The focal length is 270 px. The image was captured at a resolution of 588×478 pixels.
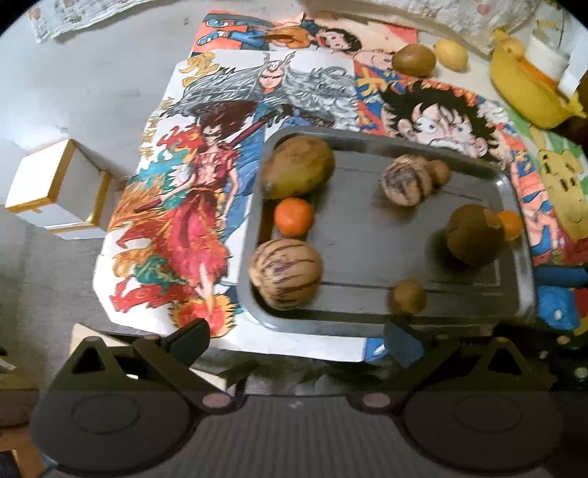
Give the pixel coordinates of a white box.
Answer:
(59, 191)

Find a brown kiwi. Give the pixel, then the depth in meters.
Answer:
(413, 59), 0.286 meters

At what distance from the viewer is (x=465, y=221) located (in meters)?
0.203

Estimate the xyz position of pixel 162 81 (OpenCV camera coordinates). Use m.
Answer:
(-0.311, -0.403, 0.486)

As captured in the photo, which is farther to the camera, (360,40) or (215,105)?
(360,40)

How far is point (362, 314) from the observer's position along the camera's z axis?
0.719ft

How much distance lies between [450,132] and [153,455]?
389 mm

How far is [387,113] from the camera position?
0.956ft

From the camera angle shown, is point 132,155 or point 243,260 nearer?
point 243,260

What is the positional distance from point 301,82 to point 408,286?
273 millimetres

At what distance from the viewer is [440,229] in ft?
0.801

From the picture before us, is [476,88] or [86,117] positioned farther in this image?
[86,117]

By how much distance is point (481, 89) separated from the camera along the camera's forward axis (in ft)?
1.072

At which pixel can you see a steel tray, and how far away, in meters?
(368,324), 0.211 meters

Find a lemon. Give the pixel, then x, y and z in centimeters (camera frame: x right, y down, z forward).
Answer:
(450,54), at (26.0, -33.6, 30.8)

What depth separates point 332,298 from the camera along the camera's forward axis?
225 millimetres

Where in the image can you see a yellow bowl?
[526, 92]

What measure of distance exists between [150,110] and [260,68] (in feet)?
1.483

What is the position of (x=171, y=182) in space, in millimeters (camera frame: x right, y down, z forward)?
(-132, -76, 260)

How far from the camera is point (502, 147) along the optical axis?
280 millimetres

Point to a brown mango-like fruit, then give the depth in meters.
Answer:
(300, 166), 0.211 meters

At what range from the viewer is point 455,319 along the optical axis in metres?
0.215
